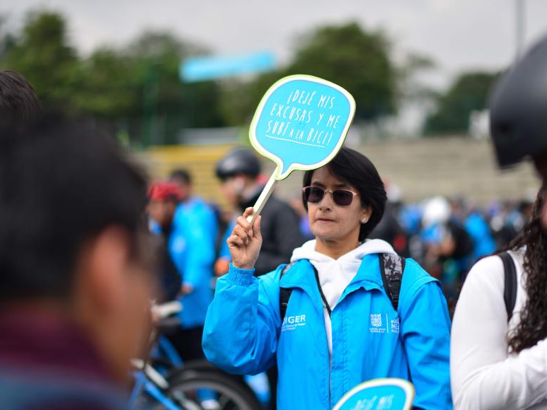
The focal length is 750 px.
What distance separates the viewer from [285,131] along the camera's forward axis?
262 centimetres

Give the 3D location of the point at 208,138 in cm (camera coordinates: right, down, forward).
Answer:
(-395, -402, 4572)

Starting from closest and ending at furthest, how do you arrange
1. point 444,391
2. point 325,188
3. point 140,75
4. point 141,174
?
point 141,174
point 444,391
point 325,188
point 140,75

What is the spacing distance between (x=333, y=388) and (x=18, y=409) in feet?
5.90

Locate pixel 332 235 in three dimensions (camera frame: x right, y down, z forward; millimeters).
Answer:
(227, 119, 2904)

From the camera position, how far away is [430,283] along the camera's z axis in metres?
2.65

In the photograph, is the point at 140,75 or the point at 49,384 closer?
the point at 49,384

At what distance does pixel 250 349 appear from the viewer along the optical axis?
260 cm

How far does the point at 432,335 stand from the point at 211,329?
0.75 meters

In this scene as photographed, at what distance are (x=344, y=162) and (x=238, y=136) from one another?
3897 cm

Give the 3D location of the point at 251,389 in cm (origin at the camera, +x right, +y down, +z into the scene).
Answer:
(-16, 133, 542)

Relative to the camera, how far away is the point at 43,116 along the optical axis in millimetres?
1047

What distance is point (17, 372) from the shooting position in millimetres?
904

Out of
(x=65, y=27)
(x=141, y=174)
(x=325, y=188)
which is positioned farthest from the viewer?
(x=65, y=27)

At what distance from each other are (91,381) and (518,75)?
952 mm

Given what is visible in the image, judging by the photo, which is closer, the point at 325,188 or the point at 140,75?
the point at 325,188

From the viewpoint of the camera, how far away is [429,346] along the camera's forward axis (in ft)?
8.38

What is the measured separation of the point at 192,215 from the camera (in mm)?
7133

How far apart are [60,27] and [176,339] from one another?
54.1m

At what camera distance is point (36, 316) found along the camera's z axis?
917mm

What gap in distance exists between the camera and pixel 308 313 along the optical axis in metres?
2.66

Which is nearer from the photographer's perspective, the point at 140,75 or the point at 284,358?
the point at 284,358

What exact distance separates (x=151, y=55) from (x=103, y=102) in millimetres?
19849
